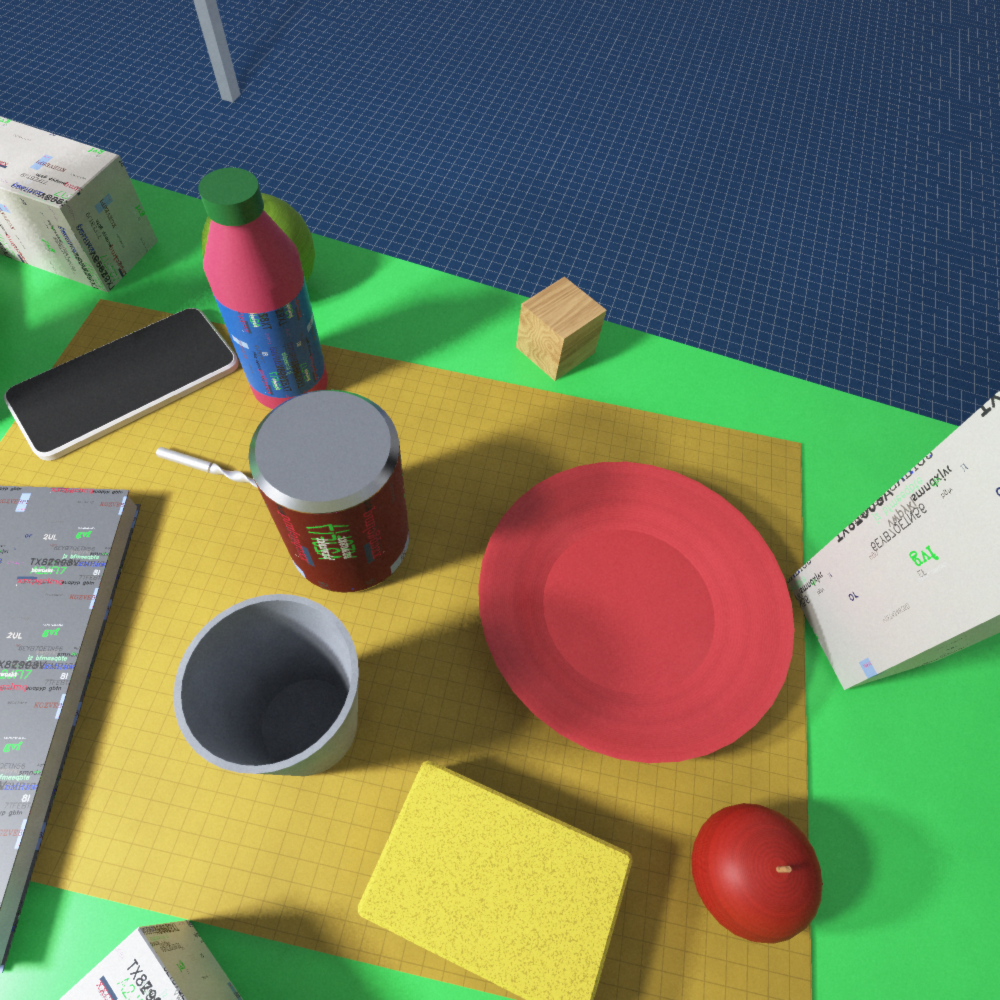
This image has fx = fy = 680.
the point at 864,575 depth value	0.368 metres
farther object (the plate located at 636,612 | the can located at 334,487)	the plate
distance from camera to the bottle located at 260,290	0.384 metres
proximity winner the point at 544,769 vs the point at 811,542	the point at 544,769
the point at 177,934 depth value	0.305 metres
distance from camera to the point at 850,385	1.354 metres
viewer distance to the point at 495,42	1.884 metres
